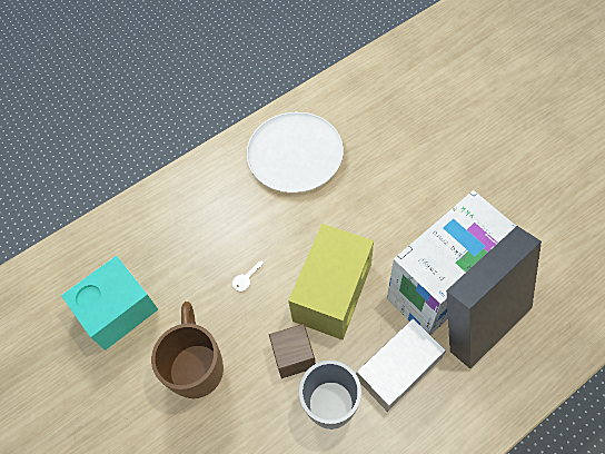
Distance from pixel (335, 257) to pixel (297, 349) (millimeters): 120
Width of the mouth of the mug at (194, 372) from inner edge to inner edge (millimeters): 68
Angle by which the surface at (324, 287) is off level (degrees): 0
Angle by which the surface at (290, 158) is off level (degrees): 0
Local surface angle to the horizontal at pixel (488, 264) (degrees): 14
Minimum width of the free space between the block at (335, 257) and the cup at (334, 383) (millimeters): 47
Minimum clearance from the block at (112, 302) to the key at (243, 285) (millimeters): 102
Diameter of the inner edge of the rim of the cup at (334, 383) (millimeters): 61
